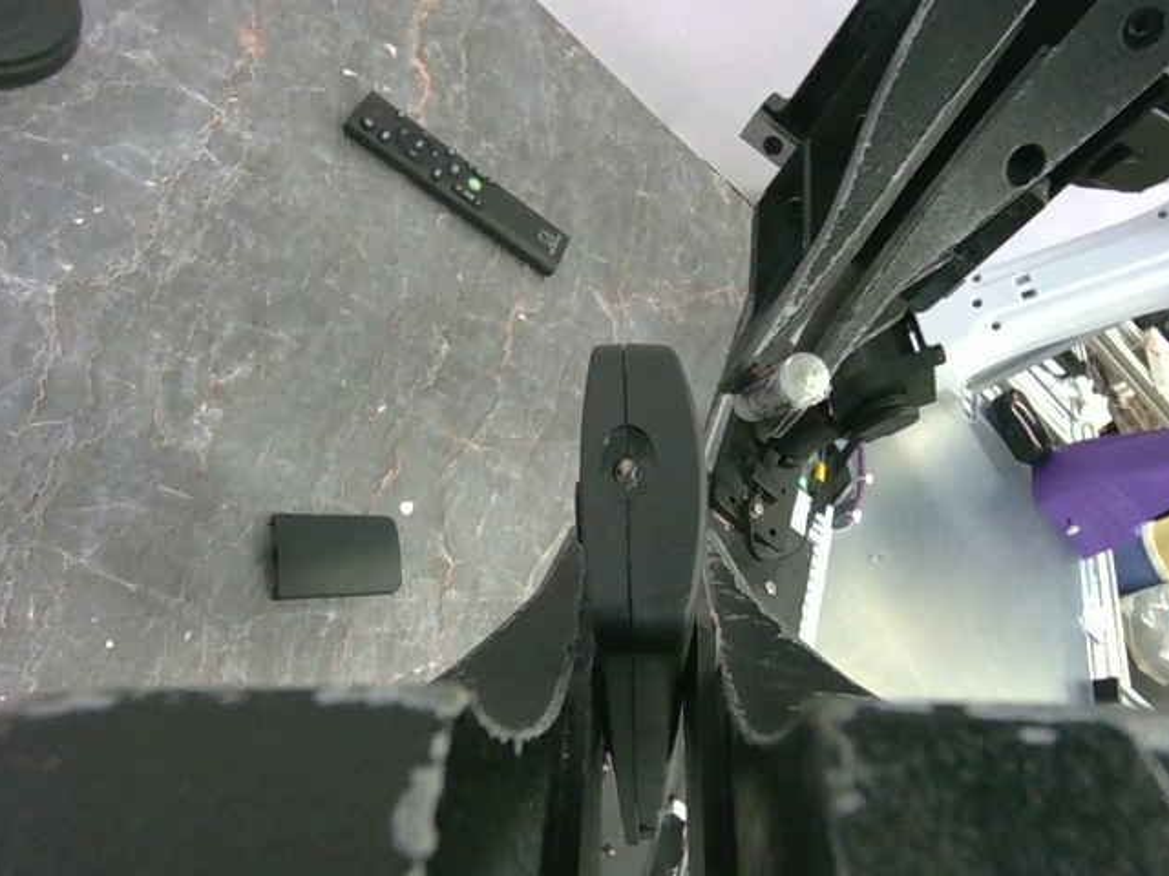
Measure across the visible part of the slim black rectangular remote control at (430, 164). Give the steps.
Actual span ≈ 14.9 cm
Opposite edges: (356, 109), (558, 260)
Span in the image = √((558 − 356)² + (260 − 109)²) = 252 px
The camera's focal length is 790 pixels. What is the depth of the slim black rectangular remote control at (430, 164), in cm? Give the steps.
Distance = focal length × actual span / span in the image = 790 × 14.9 / 252 = 46.7 cm
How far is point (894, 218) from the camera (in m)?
0.179
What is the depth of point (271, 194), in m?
0.419
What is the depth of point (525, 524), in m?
0.437
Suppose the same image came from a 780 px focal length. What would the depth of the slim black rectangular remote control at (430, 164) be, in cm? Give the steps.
Distance = focal length × actual span / span in the image = 780 × 14.9 / 252 = 46.1 cm
